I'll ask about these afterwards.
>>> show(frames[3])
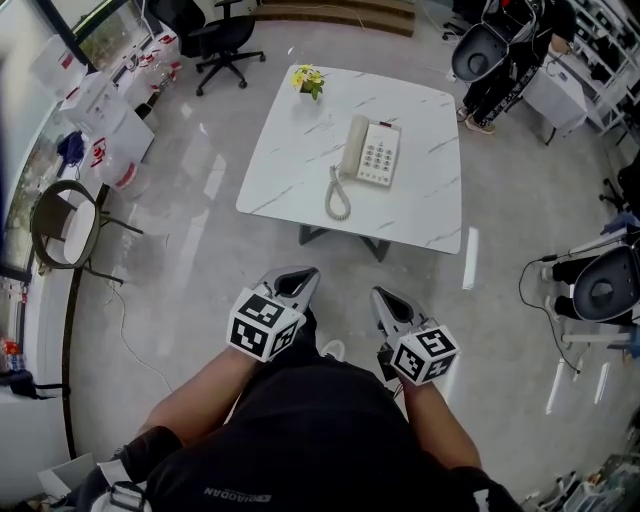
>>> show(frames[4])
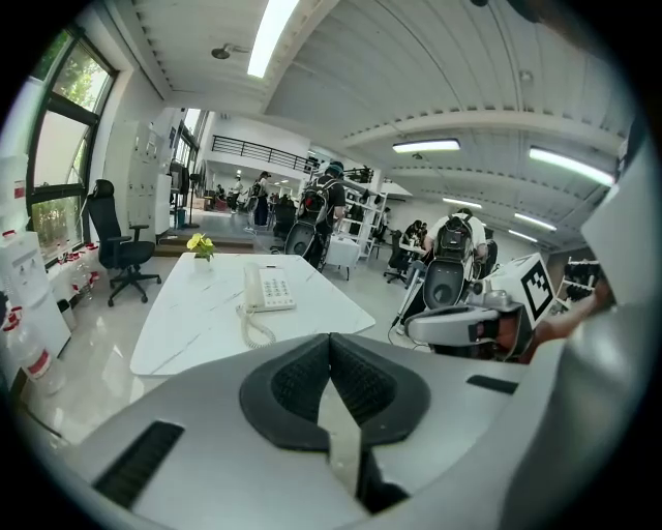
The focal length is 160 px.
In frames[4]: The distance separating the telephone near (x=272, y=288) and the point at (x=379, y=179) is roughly 4.85m.
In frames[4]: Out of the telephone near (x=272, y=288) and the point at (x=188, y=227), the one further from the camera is the point at (x=188, y=227).
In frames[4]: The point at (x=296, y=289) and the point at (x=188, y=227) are 3.71m apart.
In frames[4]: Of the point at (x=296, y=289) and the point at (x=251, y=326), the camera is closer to the point at (x=251, y=326).
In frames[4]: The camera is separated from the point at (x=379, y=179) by 4.28m.
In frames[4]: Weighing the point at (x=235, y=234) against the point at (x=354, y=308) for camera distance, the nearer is the point at (x=354, y=308).
